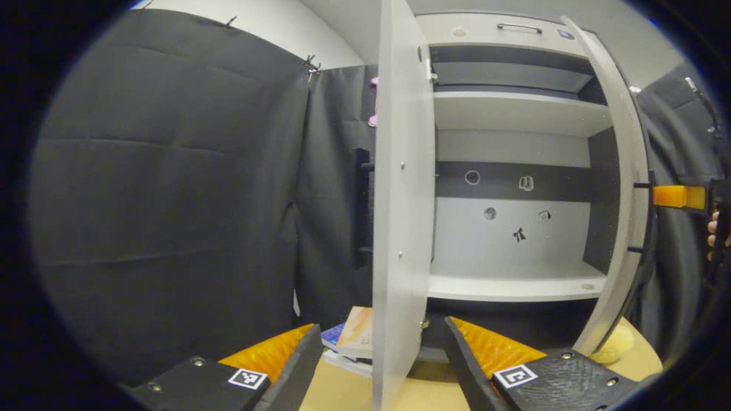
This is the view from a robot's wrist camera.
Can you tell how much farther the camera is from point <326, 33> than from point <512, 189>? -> Roughly 946 mm.
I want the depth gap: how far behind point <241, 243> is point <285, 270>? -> Point <285, 270> sits 147 mm further back.
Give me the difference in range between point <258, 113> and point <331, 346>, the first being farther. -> Close to 246 mm.
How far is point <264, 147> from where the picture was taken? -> Depth: 863 mm.
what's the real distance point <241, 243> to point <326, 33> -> Approximately 2006 mm.
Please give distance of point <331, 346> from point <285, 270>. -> Roughly 427 mm in a straight line.
